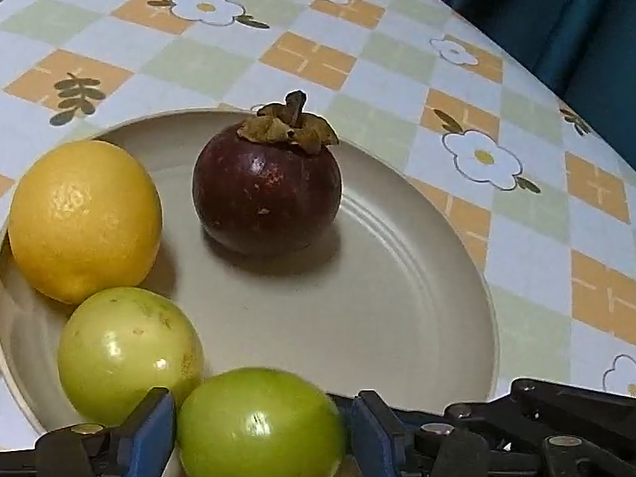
**How far is the dark mangosteen at 268,188 from me, looking through this camera? Report lengths in centimetres.**
~21.2 cm

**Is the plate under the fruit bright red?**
No, it's beige.

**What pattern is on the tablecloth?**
Checks with white flowers and leaves.

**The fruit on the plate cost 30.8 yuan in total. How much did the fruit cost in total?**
30.8 yuan

**Not the length, the width: how wide is the dark mangosteen at 268,188? Report lengths in centimetres.**
~5.8 cm

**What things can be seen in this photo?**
A plate holding a yellow fruit, two green fruits and a mangosteen, on a cloth-covered table with a gripper in front.

